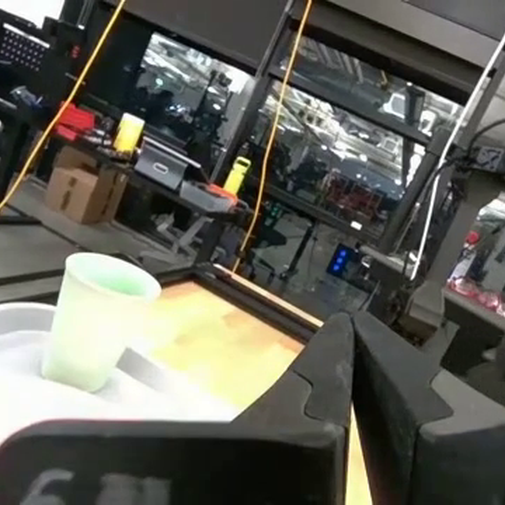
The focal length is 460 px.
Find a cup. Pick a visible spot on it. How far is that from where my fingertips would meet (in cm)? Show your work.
Where the fingertips would meet: at (346, 336), depth: about 11.0 cm
Cup: at (77, 352), depth: about 38.6 cm
Forward = object depth - fingertip depth = 38.6 - 11.0 = 27.6 cm
Right of the fingertips: about -20.4 cm
Down from the fingertips: about 6.3 cm
Distance = sqrt(forward^2 + right^2 + down^2) = sqrt(27.6^2 + (-20.4)^2 + 6.3^2) = 34.9 cm
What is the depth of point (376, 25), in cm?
289.4
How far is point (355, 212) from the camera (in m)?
3.422
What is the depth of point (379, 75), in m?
3.217
